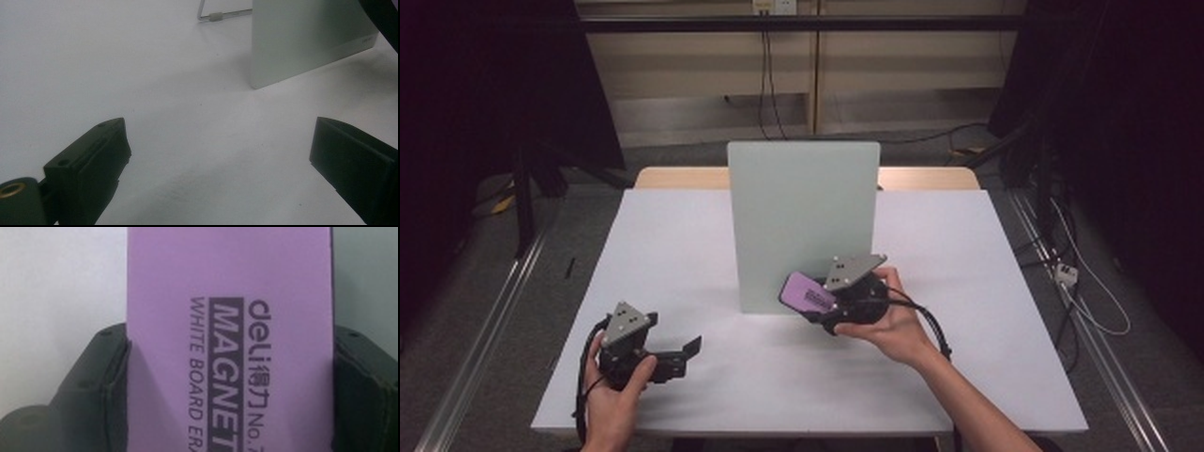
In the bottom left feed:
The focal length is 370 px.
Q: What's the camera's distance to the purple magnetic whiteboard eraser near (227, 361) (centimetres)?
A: About 7.9 centimetres
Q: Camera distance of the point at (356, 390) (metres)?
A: About 0.072 metres
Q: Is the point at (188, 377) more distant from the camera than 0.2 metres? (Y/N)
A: N
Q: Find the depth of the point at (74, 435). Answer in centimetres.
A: About 6.8 centimetres
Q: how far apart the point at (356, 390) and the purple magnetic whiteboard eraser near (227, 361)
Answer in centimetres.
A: About 2.6 centimetres
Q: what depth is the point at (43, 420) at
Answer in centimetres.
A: About 6.4 centimetres
